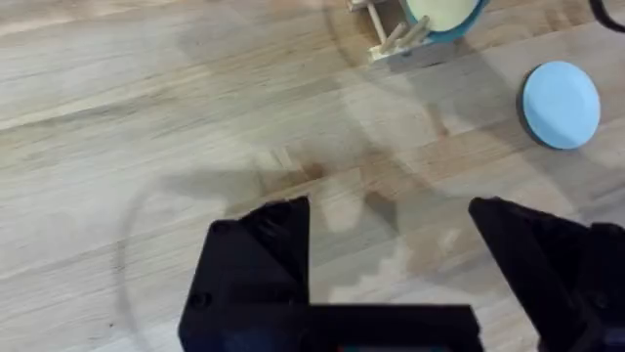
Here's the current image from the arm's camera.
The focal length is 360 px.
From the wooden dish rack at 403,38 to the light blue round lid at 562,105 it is 23.8cm.
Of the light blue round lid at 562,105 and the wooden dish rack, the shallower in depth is the wooden dish rack.
